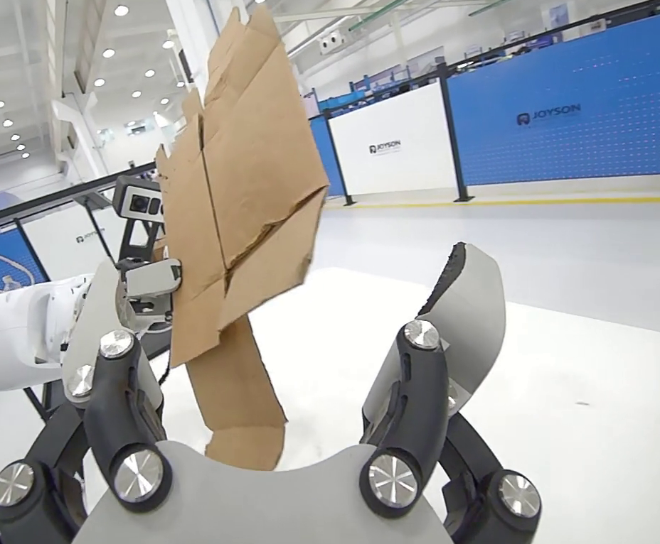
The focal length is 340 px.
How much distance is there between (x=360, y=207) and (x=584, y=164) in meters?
2.051

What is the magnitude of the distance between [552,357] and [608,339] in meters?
0.071

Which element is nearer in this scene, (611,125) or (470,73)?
(611,125)

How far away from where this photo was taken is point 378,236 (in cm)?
295.9

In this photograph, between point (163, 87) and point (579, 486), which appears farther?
point (163, 87)

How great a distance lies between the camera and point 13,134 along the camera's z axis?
4398 millimetres

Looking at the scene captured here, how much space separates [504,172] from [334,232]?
1545 mm

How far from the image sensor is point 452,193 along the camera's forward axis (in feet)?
11.026

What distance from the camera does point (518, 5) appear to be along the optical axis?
358.7 cm

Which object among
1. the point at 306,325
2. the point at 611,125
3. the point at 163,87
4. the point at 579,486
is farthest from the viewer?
the point at 163,87

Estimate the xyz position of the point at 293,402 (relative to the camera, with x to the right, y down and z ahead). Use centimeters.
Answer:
(-5.4, 17.1, 45.0)

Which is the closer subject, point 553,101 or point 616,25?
point 616,25

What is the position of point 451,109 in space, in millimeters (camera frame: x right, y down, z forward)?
(964, -1305, 2786)

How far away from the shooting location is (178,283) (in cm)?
21.3

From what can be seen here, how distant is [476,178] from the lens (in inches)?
116.66

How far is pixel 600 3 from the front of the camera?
10.701 feet

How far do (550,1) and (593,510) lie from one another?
4.833 metres

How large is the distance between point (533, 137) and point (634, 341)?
8.703 ft

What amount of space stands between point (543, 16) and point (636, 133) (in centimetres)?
228.3

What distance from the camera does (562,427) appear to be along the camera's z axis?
0.339 meters

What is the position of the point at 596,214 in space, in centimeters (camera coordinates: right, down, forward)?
(168.3, -36.0, 229.8)

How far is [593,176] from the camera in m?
2.469

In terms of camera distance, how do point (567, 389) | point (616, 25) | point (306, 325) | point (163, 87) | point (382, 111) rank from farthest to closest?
point (163, 87) > point (382, 111) > point (616, 25) > point (306, 325) > point (567, 389)
